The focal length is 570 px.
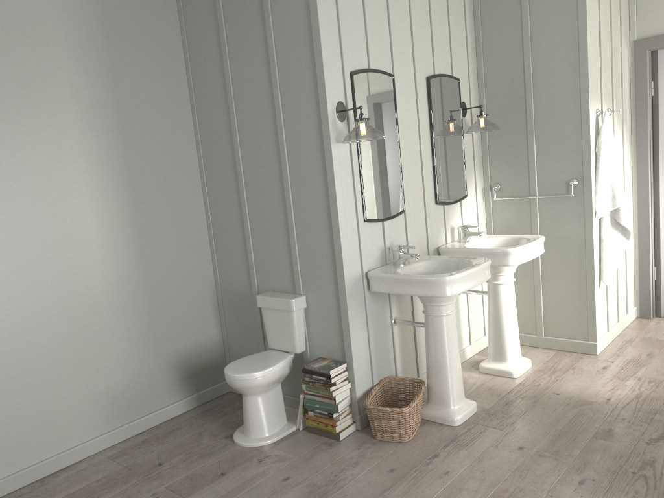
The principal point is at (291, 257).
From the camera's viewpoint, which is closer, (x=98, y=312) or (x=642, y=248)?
(x=98, y=312)

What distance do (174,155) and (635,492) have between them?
121 inches

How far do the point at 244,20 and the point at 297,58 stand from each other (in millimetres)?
479

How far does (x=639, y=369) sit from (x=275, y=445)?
2.41 meters

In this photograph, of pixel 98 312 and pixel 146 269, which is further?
pixel 146 269

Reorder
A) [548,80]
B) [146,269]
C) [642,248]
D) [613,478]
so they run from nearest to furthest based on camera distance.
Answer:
[613,478] < [146,269] < [548,80] < [642,248]

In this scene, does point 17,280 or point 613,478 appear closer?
point 613,478

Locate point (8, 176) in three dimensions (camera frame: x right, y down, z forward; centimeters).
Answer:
(-149, -43, 301)

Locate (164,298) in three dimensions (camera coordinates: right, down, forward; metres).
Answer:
(-0.83, 0.26, 3.72)

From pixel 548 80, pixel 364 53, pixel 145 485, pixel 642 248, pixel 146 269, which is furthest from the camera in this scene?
pixel 642 248

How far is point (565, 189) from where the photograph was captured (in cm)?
397

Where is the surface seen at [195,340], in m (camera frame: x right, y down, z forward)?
(-0.66, 0.57, 3.91)

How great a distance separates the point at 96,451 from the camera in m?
3.40

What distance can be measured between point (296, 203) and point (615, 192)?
2.22 m

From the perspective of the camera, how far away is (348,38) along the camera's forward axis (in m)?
3.16

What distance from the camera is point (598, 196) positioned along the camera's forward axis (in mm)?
3875

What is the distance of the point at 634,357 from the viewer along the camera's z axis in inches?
154

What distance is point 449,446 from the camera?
3027 mm

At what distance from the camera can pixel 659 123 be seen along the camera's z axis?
4420 mm

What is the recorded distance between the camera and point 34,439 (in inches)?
124

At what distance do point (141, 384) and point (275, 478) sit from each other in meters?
1.17

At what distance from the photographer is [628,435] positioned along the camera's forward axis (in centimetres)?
293

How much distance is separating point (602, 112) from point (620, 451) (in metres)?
2.26
